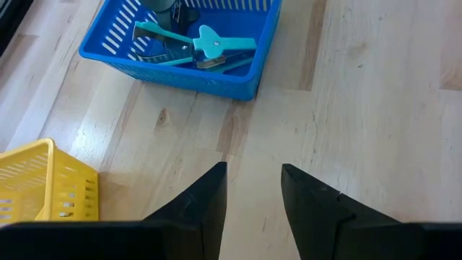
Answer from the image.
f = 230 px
> whats the distance gripper tips -> the yellow basket at (x=48, y=181)
Roughly 15 cm.
> What is the blue basket at (x=240, y=18)'s position relative to the fingertips, in the tool frame?
Left by 0 cm, then up by 8 cm, then forward by 16 cm.
